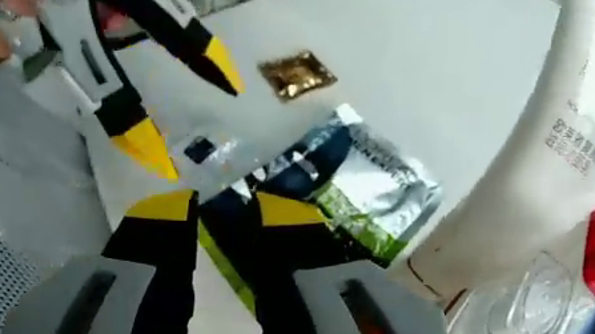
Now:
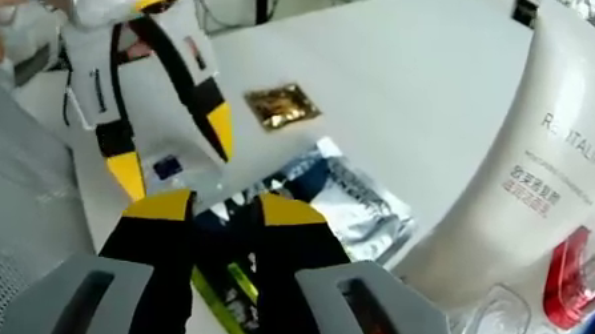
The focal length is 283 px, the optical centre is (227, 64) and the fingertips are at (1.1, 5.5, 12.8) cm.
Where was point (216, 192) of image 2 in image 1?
[235, 168]
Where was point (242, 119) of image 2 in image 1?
[257, 90]
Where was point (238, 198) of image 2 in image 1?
[259, 174]
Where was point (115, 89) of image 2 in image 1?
[110, 58]
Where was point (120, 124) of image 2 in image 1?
[126, 94]
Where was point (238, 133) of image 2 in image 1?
[253, 105]
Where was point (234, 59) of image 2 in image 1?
[245, 30]
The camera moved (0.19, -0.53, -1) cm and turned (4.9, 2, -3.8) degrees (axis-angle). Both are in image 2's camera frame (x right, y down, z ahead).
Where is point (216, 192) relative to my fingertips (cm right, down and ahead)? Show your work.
Same point in image 1: (235, 168)
Lens distortion: small
Corrected for the turn = (235, 168) rotated by (-4.9, -2, 3.8) degrees = (217, 196)
Disparity in y = 196 - 192 = 4 px, too small to triangulate
Depth by eye ≈ 20.5 cm
Right of the camera ≈ -0.8 cm
Down from the camera ≈ 10.0 cm
Offset = (right, down, depth) - fingertips = (-0.8, 10.0, 20.5) - (1.1, 5.5, 12.8) = (-1.9, 4.5, 7.7) cm
Would the fingertips close on that exact spot? no
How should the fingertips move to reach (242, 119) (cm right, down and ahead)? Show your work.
Same point in image 1: (257, 90)
Lens distortion: small
Corrected for the turn = (257, 90) rotated by (-4.9, -2, 3.8) degrees = (245, 116)
Disparity in x = 245 - 242 = 3 px, too small to triangulate
Depth by eye ≈ 27.8 cm
Right of the camera ≈ 1.6 cm
Down from the camera ≈ 5.5 cm
Offset = (right, down, depth) - fingertips = (1.6, 5.5, 27.8) - (1.1, 5.5, 12.8) = (0.5, 0.0, 15.0) cm
Would the fingertips close on that exact spot? no
